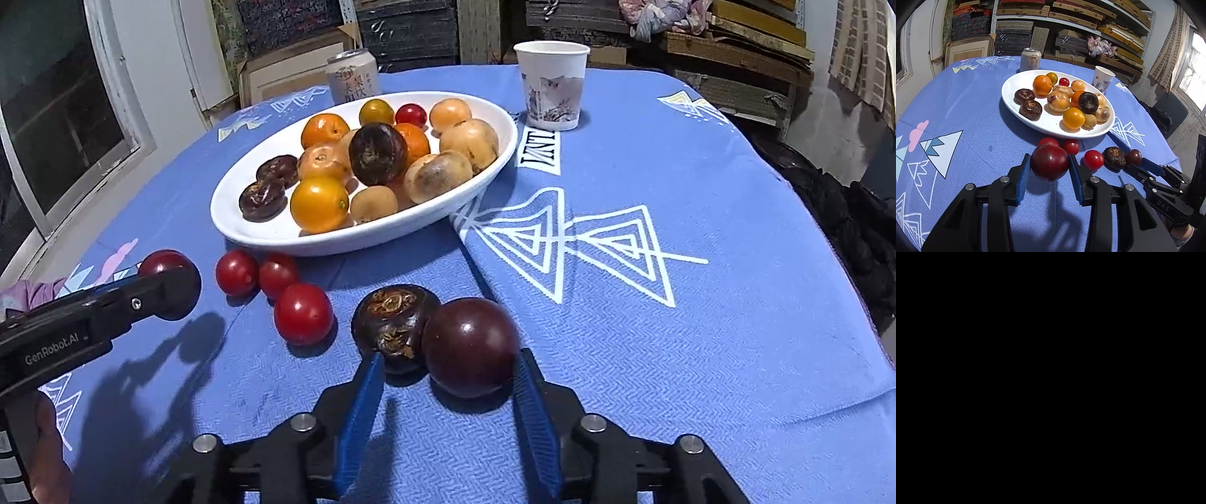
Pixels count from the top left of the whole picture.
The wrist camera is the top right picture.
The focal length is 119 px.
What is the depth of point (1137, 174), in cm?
13.4
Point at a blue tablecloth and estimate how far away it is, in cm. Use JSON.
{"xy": [973, 108], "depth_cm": 21.4}
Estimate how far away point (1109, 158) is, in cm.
17.6
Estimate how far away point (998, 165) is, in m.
0.151
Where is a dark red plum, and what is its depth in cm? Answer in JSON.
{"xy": [1049, 162], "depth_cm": 10.1}
